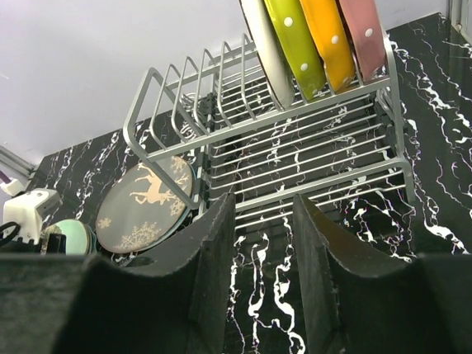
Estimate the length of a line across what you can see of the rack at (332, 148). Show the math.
Real size ≈ 30.6 cm
Edge pixels: (131, 148), (399, 107)
Size in pixels = √((399 - 131)² + (148 - 107)²) = 271 px
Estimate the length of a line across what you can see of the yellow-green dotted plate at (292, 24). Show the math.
Real size ≈ 2.6 cm
Edge pixels: (275, 30), (305, 20)
Size in pixels = √((305 - 275)² + (30 - 20)²) = 32 px
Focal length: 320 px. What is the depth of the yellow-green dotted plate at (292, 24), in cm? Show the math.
Depth = focal length × real size / size in pixels = 320 × 2.6 / 32 = 26.0 cm
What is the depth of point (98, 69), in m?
0.74
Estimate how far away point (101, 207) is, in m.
0.64
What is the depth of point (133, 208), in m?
0.63
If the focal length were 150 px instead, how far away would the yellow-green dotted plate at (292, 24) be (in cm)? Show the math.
Depth = focal length × real size / size in pixels = 150 × 2.6 / 32 = 12.2 cm
